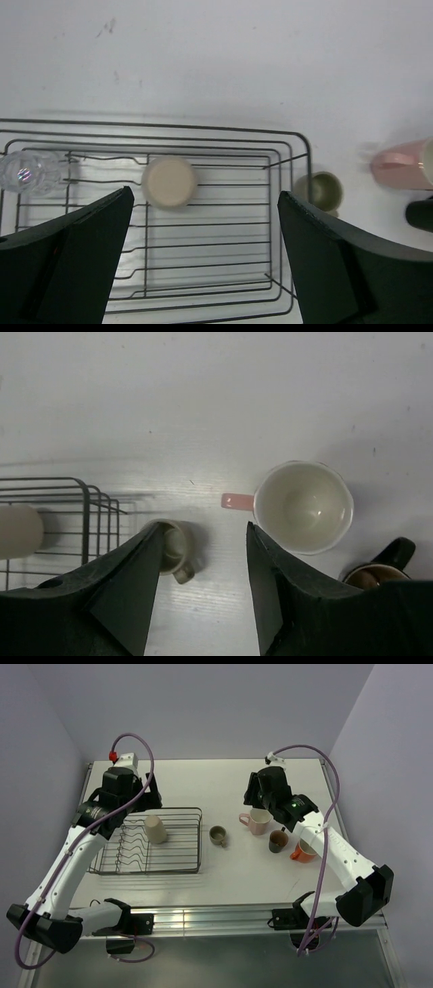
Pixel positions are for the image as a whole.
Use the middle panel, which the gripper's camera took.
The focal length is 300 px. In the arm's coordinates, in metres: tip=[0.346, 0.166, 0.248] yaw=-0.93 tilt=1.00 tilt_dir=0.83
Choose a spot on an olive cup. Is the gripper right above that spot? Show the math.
Olive cup: pixel (172, 548)
Spot straight below the gripper: (265, 526)
Offset right in the picture: about -0.121 m
Offset up in the picture: about -0.030 m
Picture right, in the arm's axes = (cos(yaw), sin(yaw)) = (cos(-0.93), sin(-0.93)) = (0.598, -0.802)
Picture up, in the arm's axes = (-sin(yaw), cos(yaw)) = (0.802, 0.598)
Move = offset right * picture right + offset up * picture up = -0.121 * (0.598, -0.802) + (-0.030) * (0.802, 0.598) = (-0.096, 0.079) m
Target = tip + move = (0.346, 0.166) + (-0.096, 0.079) = (0.250, 0.245) m
Length of the move = sqrt((-0.096)^2 + 0.079^2) = 0.124 m
Lined up (within 0.02 m)? 0.124 >= 0.02, so no
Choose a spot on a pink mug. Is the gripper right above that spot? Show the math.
Pink mug: pixel (304, 507)
Spot straight below the gripper: (265, 526)
Offset right in the picture: about 0.047 m
Offset up in the picture: about 0.023 m
Picture right, in the arm's axes = (cos(yaw), sin(yaw)) = (cos(-0.93), sin(-0.93)) = (0.598, -0.802)
Picture up, in the arm's axes = (-sin(yaw), cos(yaw)) = (0.802, 0.598)
Move = offset right * picture right + offset up * picture up = 0.047 * (0.598, -0.802) + 0.023 * (0.802, 0.598) = (0.047, -0.024) m
Target = tip + move = (0.346, 0.166) + (0.047, -0.024) = (0.393, 0.142) m
Length of the move = sqrt(0.047^2 + (-0.024)^2) = 0.053 m
Lined up (within 0.02 m)? 0.053 >= 0.02, so no
